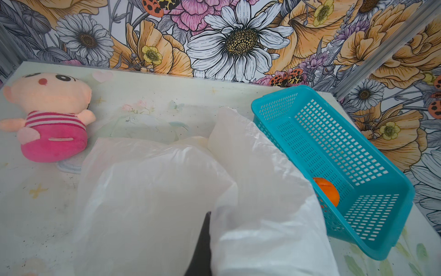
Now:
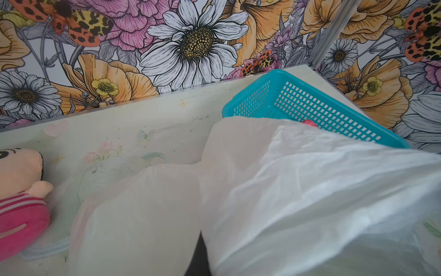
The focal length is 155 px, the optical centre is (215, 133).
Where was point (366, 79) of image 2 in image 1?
[385, 122]
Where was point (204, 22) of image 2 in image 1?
[254, 25]
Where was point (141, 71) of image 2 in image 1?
[186, 51]
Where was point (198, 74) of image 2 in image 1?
[232, 70]
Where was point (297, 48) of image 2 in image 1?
[326, 76]
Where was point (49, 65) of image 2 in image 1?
[116, 21]
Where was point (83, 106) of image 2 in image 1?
[127, 66]
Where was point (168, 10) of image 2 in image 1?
[227, 5]
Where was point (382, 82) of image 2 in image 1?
[400, 130]
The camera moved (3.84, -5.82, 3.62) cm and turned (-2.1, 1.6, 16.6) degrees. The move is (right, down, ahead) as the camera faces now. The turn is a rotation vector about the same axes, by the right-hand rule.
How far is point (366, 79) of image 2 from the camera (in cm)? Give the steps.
In image 1: (385, 122)
Lens distortion: small
Without the rotation = (385, 122) rotated by (2.1, -1.6, -16.6) degrees = (367, 70)
Disparity in y = 70 - 79 = -9 px, too small to triangulate
Estimated depth ≈ 59.4 cm
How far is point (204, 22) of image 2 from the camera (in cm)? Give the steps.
In image 1: (254, 25)
Lens distortion: small, but non-square pixels can throw off triangulation
Estimated depth ≈ 42.3 cm
